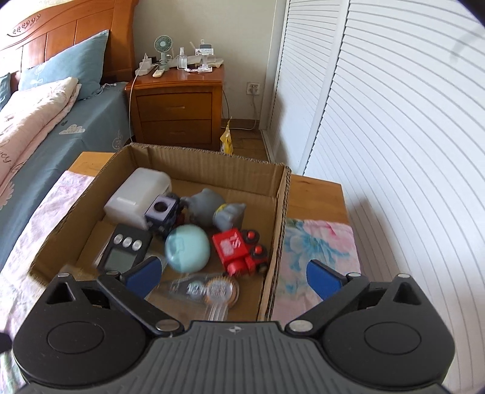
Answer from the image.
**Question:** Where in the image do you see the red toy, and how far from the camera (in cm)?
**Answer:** (239, 250), 23.2 cm

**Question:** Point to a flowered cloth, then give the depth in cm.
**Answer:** (318, 242), 29.9 cm

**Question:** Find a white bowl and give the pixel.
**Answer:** This photo doesn't show any white bowl.

